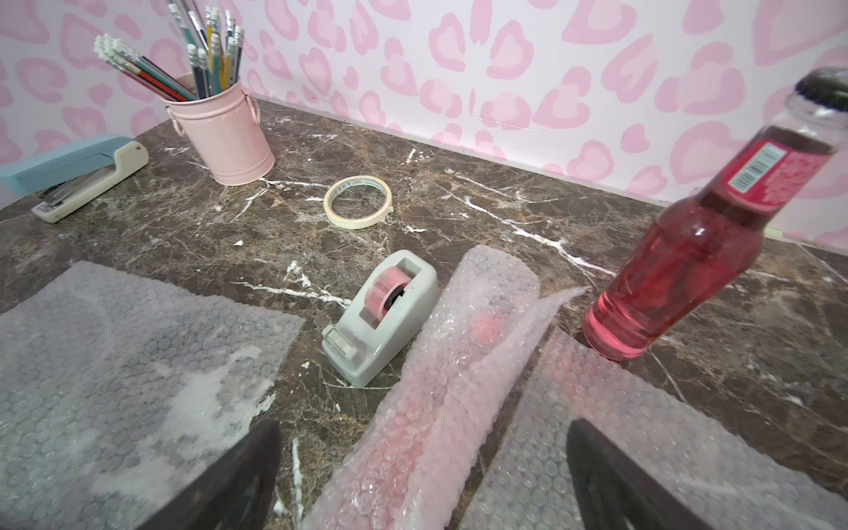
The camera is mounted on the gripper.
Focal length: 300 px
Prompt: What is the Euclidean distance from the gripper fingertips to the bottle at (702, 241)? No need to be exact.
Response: Around 191 mm to the bottle at (702, 241).

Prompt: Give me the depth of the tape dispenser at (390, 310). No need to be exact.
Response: Roughly 261 mm from the viewpoint.

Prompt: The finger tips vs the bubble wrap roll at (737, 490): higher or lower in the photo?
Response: The finger tips are higher in the photo.

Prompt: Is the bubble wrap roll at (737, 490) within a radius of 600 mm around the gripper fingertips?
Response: yes

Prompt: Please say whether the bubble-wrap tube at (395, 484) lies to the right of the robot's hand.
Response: no

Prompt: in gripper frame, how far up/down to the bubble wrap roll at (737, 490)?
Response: The up/down offset of the bubble wrap roll at (737, 490) from the tool axis, in gripper coordinates, is 142 mm down.

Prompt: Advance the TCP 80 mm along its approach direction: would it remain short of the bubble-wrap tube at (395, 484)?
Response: no

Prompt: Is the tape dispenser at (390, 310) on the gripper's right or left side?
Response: Left.

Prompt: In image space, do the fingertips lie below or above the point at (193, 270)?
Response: The fingertips appear below the point at (193, 270) in the image.

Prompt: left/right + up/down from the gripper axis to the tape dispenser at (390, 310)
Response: The in-plane displacement from the gripper axis to the tape dispenser at (390, 310) amounts to 29 mm to the left and 61 mm down.

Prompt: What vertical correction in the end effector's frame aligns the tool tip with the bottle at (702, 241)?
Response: The TCP, moving up or down in the gripper's frame to center on the bottle at (702, 241), needs to go 23 mm up.

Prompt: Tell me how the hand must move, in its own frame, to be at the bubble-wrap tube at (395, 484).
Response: Move the gripper 15 mm to the left, 91 mm down and 36 mm forward.

